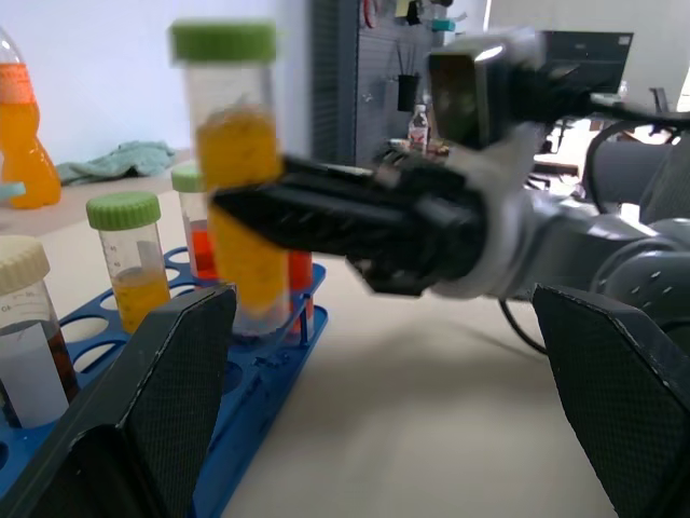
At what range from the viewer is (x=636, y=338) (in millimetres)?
69

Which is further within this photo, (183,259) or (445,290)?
(183,259)

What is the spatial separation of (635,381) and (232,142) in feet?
0.43

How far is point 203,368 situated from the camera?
80mm

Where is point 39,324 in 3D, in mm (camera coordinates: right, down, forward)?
(-117, 25, 162)

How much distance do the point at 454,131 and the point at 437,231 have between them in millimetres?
52

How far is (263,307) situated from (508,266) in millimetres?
115

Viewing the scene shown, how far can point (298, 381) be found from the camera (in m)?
0.27

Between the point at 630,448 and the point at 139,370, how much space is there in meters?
0.08

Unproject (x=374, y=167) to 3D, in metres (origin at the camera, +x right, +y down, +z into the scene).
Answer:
(0.015, -0.044, 0.204)

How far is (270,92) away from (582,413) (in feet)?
0.43

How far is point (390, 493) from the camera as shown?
196 millimetres

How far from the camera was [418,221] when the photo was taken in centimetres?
16.3

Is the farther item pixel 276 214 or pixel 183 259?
pixel 183 259

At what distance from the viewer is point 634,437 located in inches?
2.62

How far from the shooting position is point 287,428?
0.23 metres

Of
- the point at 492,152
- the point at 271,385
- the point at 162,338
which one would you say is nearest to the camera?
the point at 162,338

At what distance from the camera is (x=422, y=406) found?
248 millimetres

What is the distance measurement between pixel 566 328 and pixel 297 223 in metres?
0.10

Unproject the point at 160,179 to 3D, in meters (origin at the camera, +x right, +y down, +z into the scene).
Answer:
(-0.305, -0.132, 0.701)

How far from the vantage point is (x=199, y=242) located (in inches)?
11.05

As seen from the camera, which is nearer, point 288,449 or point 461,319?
point 288,449

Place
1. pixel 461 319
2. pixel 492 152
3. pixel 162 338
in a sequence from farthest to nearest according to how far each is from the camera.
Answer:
pixel 461 319, pixel 492 152, pixel 162 338
